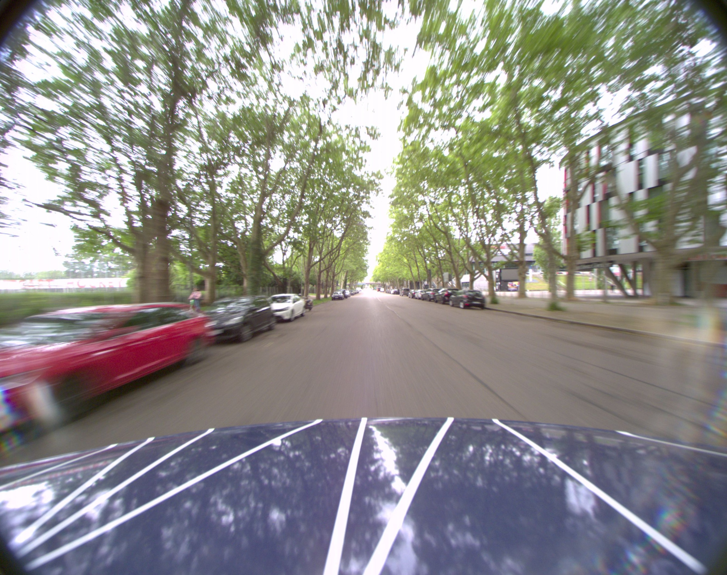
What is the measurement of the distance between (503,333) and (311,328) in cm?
791

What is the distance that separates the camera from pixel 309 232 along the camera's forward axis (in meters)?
25.9

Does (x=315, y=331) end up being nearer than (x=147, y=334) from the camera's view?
No

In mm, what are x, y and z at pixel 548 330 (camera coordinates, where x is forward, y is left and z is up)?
(10967, -7902, -1697)

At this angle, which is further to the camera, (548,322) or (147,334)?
(548,322)

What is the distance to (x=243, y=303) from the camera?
904cm

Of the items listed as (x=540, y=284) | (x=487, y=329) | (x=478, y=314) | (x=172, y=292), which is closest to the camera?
(x=172, y=292)

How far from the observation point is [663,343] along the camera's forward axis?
26.5ft

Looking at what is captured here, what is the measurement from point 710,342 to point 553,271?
25.6 ft

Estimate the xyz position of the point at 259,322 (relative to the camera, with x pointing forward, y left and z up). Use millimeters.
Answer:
(9240, 3832, -1154)

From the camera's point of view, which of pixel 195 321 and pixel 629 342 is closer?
pixel 195 321

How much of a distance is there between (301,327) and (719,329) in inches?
580

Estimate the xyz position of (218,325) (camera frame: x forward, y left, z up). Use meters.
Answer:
(7.69, 4.41, -1.05)

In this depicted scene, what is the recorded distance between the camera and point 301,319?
48.9ft

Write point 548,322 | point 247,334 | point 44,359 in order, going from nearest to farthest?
point 44,359, point 247,334, point 548,322

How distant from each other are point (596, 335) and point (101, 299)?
2741cm

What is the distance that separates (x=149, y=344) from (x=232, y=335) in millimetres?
3215

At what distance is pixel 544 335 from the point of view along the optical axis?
382 inches

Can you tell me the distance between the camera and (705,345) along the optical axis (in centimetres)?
742

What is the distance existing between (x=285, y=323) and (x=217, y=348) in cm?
565

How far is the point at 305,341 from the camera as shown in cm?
853

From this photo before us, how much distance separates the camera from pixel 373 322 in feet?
43.6

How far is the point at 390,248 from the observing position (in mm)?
56190
